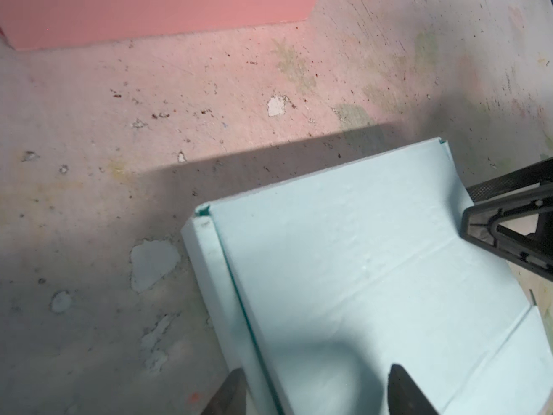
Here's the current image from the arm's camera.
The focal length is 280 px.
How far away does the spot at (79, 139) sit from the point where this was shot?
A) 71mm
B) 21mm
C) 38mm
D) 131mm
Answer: D
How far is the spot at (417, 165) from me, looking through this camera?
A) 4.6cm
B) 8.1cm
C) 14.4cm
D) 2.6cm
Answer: C
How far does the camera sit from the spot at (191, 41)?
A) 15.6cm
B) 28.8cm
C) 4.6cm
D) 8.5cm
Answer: A
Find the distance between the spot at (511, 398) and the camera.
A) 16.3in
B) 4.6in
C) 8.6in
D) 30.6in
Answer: B
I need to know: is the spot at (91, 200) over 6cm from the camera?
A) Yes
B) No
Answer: A
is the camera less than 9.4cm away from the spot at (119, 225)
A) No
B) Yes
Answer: A
